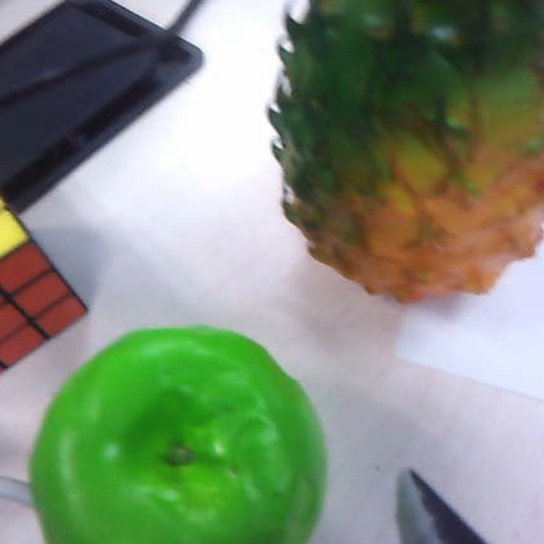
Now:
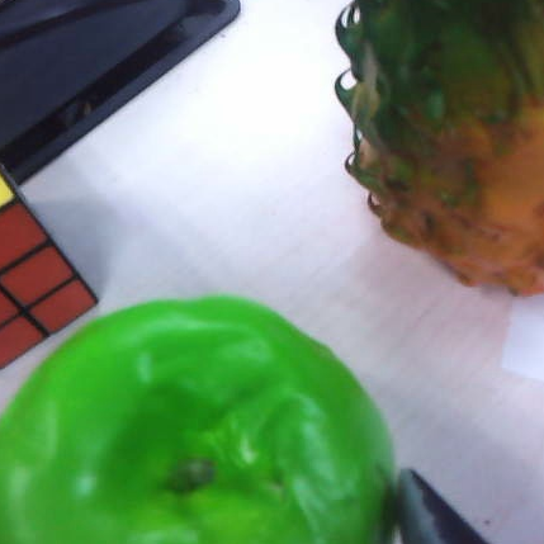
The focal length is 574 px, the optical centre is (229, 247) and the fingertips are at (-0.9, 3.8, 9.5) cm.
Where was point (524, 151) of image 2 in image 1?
[385, 212]
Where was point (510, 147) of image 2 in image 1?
[376, 209]
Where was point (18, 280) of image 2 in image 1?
[28, 298]
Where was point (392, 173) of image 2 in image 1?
[308, 217]
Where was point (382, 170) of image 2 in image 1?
[301, 214]
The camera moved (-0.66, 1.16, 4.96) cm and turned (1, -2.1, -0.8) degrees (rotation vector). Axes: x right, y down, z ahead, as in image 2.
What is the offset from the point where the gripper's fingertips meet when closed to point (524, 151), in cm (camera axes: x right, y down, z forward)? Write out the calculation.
Match in image 1: (385, 212)
Lens distortion: small
With the camera's turn undone = (385, 212) rotated by (-1, 2.1, 0.8) degrees = (408, 224)
Disparity in x = 408 - 524 = -116 px
Pixels from centre = 408 - 229 = 179 px
Depth = (focal length * move right - pixels from centre * move ahead) / disparity = (574 * (-0.66) - 179 * 4.96) / (-116) = (-378.84 - 887.84) / (-116) = -1266.68 / (-116) = 10.9 cm
Right of the camera = (x - centre x) * depth / focal length = (524 - 229) * 10.9 / 574 = 5.6 cm
Down from the camera = (y - centre y) * depth / focal length = (151 - 247) * 10.9 / 574 = -1.8 cm
Offset = (right, down, depth) - fingertips = (5.6, -1.8, 10.9) - (-0.9, 3.8, 9.5) = (6.5, -5.6, 1.4) cm
Between the fingers? no
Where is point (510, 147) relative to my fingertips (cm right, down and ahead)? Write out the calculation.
Match in image 1: (376, 209)
Lens distortion: small
With the camera's turn undone = (376, 209) rotated by (-1, 2.1, 0.8) degrees = (399, 221)
Disparity in x = 399 - 510 = -111 px
Pixels from centre = 399 - 229 = 170 px
Depth = (focal length * move right - pixels from centre * move ahead) / disparity = (574 * (-0.66) - 170 * 4.96) / (-111) = (-378.84 - 843.2) / (-111) = -1222.04 / (-111) = 11.0 cm
Right of the camera = (x - centre x) * depth / focal length = (510 - 229) * 11.0 / 574 = 5.4 cm
Down from the camera = (y - centre y) * depth / focal length = (147 - 247) * 11.0 / 574 = -1.9 cm
Offset = (right, down, depth) - fingertips = (5.4, -1.9, 11.0) - (-0.9, 3.8, 9.5) = (6.3, -5.7, 1.5) cm
Between the fingers? no
